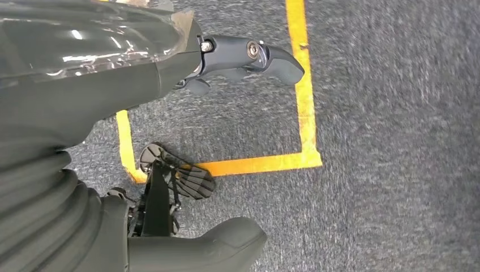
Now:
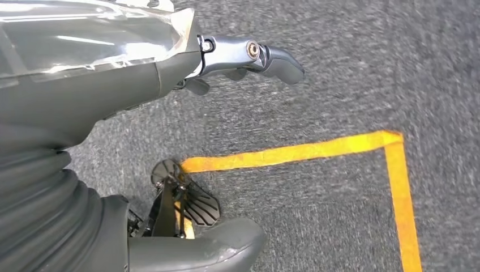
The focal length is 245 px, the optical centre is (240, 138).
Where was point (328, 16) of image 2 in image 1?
out of view
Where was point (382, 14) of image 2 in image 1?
out of view
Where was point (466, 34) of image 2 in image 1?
out of view
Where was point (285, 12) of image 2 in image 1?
out of view
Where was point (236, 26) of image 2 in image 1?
out of view
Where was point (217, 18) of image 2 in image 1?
out of view
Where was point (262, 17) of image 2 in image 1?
out of view
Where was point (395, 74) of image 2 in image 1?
out of view
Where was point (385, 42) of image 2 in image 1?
out of view
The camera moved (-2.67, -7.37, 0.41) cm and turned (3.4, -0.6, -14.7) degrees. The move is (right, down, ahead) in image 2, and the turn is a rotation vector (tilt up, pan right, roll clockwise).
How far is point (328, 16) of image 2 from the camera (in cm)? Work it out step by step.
Same point in image 1: out of view, so can't triangulate
Depth: about 37.0 cm
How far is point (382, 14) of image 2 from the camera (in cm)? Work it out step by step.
Same point in image 1: out of view, so can't triangulate
Depth: about 35.9 cm
